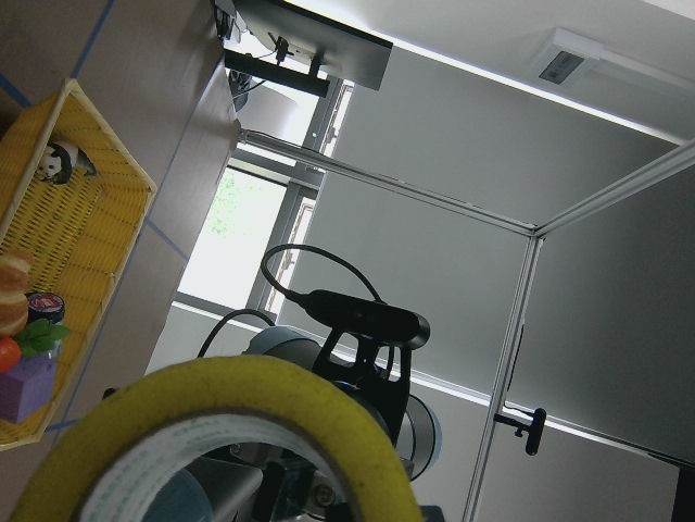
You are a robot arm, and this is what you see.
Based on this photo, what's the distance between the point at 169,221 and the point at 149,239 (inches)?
roughly 4.0 in

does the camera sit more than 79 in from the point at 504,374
no

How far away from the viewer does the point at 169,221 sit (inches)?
roughly 43.9 in

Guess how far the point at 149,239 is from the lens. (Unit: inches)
roughly 40.3 in

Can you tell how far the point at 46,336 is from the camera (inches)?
roughly 23.5 in

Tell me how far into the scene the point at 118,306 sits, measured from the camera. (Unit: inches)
roughly 38.5 in

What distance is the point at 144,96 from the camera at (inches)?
roughly 31.5 in

